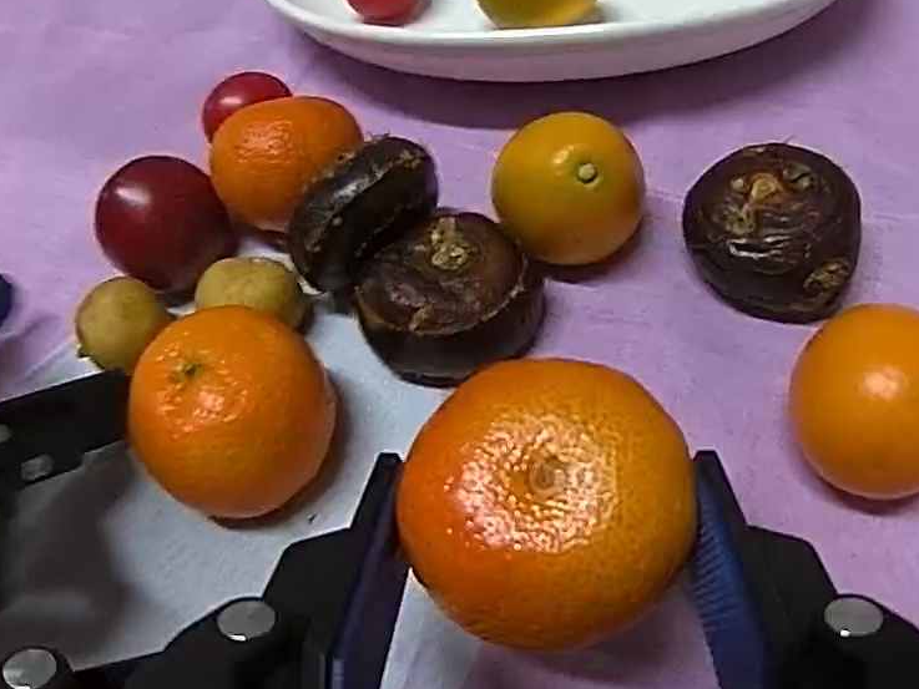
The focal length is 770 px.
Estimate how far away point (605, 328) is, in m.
0.181
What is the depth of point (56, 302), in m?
0.207
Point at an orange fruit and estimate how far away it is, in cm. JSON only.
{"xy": [879, 401], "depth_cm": 12.7}
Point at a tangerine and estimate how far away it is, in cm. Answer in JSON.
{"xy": [549, 501], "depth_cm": 9.6}
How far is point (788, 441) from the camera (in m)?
0.157
